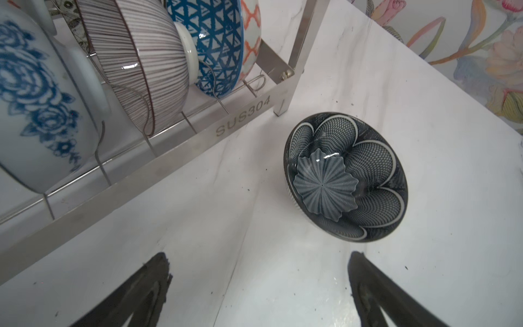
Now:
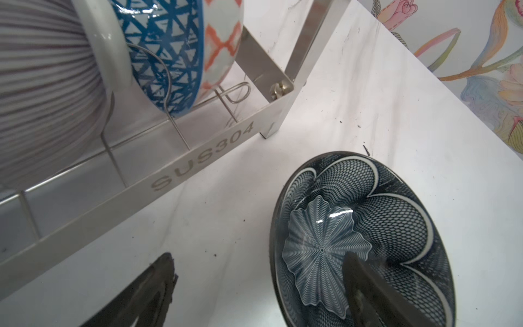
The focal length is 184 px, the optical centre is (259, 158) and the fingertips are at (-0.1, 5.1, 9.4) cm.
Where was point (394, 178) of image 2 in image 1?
[368, 128]
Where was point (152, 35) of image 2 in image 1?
[200, 50]
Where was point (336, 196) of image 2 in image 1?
[330, 149]
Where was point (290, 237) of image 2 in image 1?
[298, 175]
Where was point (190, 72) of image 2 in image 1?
[225, 71]
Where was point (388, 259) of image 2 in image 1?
[369, 186]
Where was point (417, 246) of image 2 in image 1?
[387, 173]
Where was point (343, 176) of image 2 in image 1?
[333, 131]
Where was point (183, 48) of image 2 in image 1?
[220, 56]
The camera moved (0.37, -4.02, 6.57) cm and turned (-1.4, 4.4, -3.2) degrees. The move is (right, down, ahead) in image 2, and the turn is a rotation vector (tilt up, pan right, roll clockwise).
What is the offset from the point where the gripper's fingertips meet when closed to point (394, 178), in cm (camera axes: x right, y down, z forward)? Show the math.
Same point in image 1: (368, 128)
Lens distortion: small, but non-square pixels can throw off triangulation
Depth ≈ 12.8 cm
Right of the camera = (x − centre x) × depth / focal length = (394 − 259) × 12.8 / 184 = 9.4 cm
Down from the camera = (y − centre y) × depth / focal length = (178 − 158) × 12.8 / 184 = 1.4 cm
Offset = (right, down, depth) − fingertips = (9.4, 1.4, 12.8) − (-0.1, 5.1, 9.4) = (9.5, -3.7, 3.4) cm
Is that point where the fingertips would close? no
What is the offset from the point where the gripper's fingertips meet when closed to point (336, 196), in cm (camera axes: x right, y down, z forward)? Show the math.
Same point in image 1: (330, 149)
Lens distortion: small
With the camera's turn undone = (330, 149) rotated by (1.4, -4.4, 3.2) degrees = (315, 148)
Shift in y = 148 − 196 = -48 px
Pixels from centre = 148 − 158 = -10 px
Depth = (focal length × move down − pixels from centre × move ahead) / shift = (184 × (-4.02) − (-10) × 6.57) / (-48) = (-739.68 − (-65.7)) / (-48) = -673.98 / (-48) = 14.0 cm
Right of the camera ≈ 5.9 cm
Down from the camera ≈ 2.7 cm
Offset = (right, down, depth) − fingertips = (5.9, 2.7, 14.0) − (-0.1, 5.1, 9.4) = (6.0, -2.4, 4.6) cm
Is that point where the fingertips would close? no
